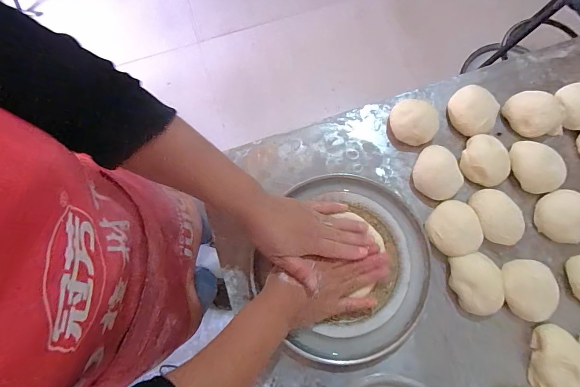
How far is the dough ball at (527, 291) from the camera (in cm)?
44.8
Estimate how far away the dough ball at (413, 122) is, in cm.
50.0
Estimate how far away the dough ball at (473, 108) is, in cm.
51.1
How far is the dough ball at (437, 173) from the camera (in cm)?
48.5
